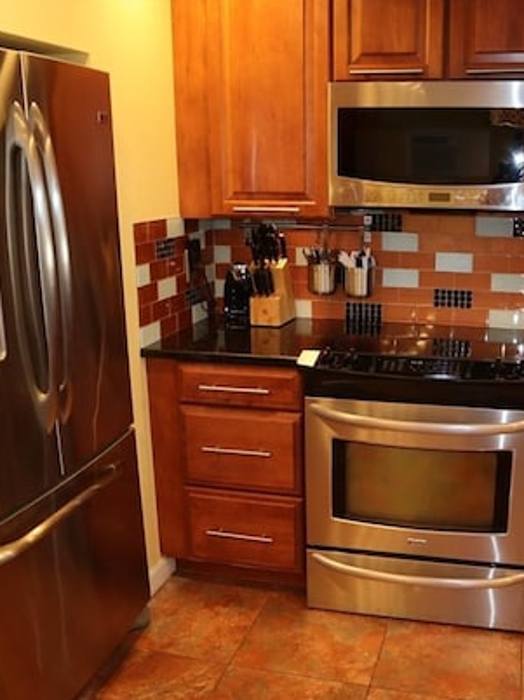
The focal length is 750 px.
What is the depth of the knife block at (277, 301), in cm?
287.7
